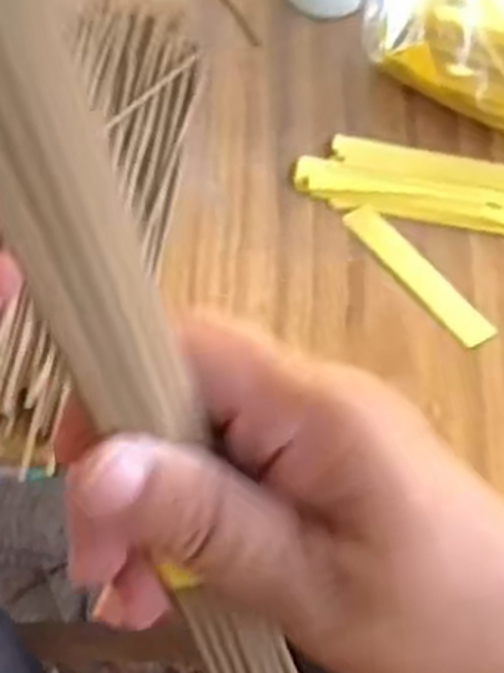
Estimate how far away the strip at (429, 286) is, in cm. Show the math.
Opposite edges: (349, 208), (485, 344)
Actual span ≈ 10.8 cm
Span in the image = √((485 - 349)² + (344 - 208)²) = 192 px
Focal length ≈ 1080 px
Distance = focal length · actual span / span in the image = 1080 · 10.8 / 192 = 60.8 cm
